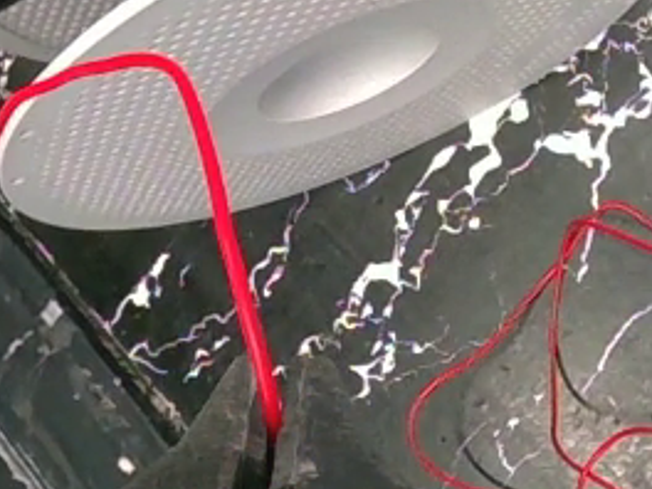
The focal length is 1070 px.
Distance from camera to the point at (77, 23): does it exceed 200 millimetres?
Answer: yep
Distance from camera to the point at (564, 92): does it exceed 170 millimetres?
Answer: yep
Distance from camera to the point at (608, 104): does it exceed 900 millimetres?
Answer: nope
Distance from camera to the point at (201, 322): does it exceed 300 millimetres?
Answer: yep
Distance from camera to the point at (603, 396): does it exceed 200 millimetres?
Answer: yep
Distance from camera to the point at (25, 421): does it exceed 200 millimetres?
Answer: yep
